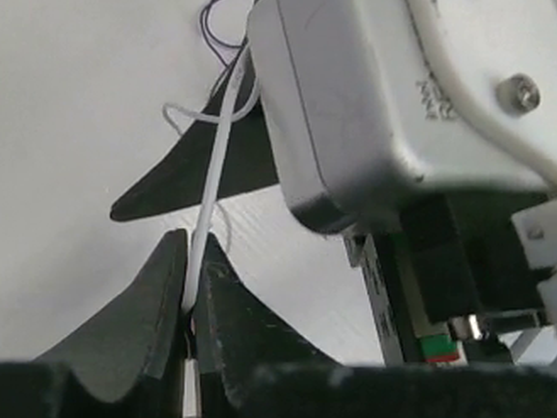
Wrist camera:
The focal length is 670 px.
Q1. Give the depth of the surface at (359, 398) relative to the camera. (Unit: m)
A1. Roughly 0.034 m from the viewpoint.

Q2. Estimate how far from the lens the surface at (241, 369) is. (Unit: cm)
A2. It's 7.5 cm away.

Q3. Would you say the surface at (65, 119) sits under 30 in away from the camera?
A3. Yes.

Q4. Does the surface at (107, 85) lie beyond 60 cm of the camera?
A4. No.

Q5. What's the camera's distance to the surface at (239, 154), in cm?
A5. 20.4 cm or so.

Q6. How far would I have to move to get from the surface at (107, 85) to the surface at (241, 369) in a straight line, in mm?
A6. Straight line: 379 mm.

